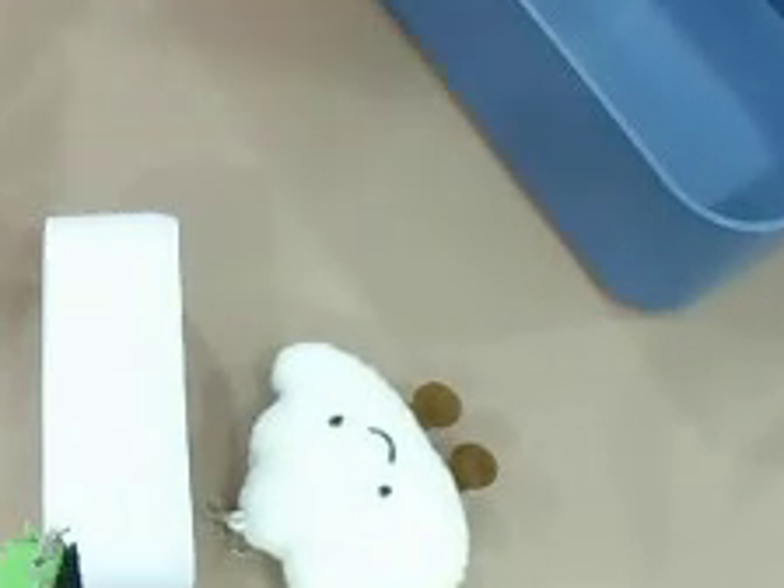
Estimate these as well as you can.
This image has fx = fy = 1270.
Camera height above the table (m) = 0.467
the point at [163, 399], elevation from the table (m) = 0.069
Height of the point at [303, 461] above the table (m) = 0.039
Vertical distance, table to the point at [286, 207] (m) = 0.000
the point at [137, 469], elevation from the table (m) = 0.070
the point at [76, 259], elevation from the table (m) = 0.072
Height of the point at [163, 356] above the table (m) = 0.070
